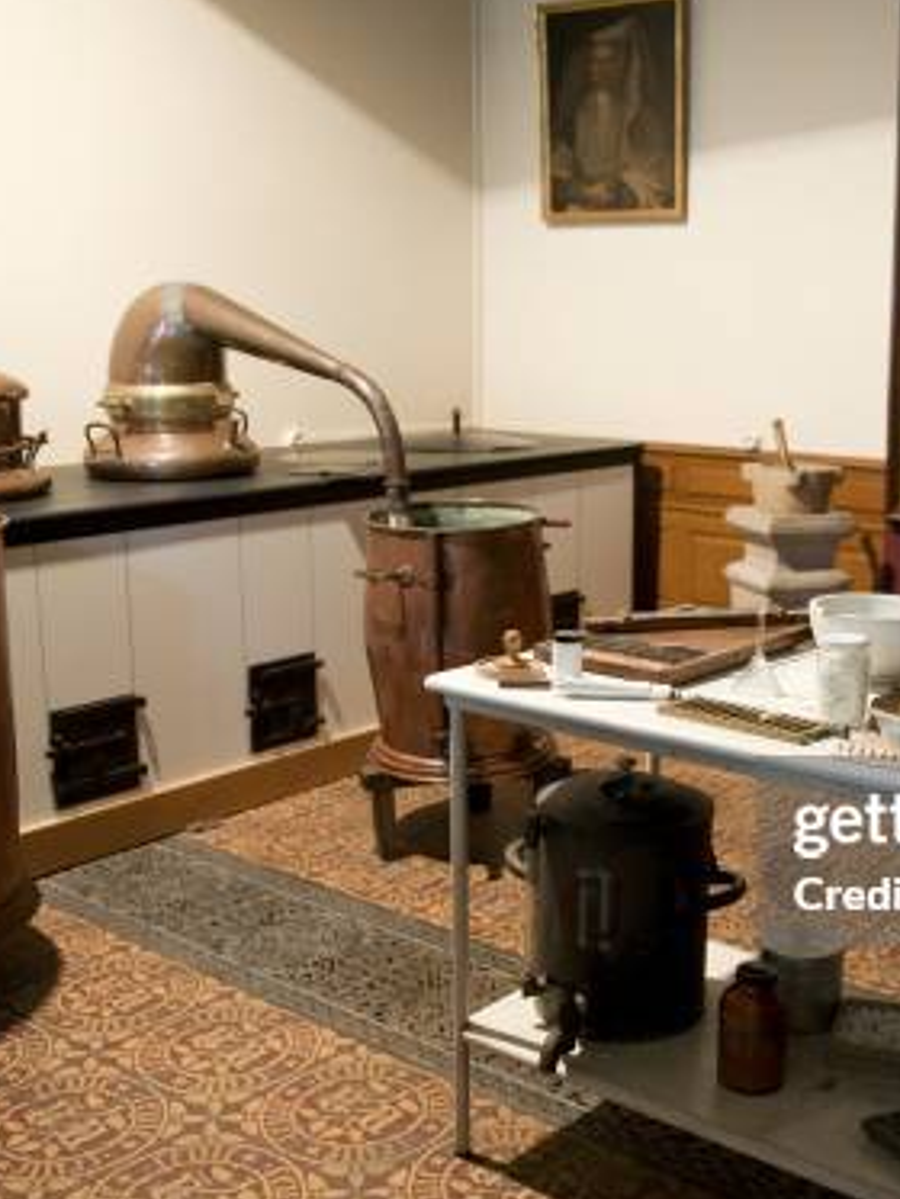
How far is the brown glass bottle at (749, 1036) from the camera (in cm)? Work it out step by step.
Edge pixels: (756, 959), (753, 1096)
True size ≈ 21.2 cm
Apparent size = √((756 − 753)² + (1096 − 959)²) = 137 px
Focal length ≈ 1510 px
Distance from the camera = focal length × true size / apparent size = 1510 × 21.2 / 137 = 233.7 cm
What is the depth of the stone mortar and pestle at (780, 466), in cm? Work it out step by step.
Edge pixels: (757, 450), (831, 511)
True size ≈ 29.5 cm
Apparent size = √((831 − 757)² + (511 − 450)²) = 96 px
Distance from the camera = focal length × true size / apparent size = 1510 × 29.5 / 96 = 464.0 cm
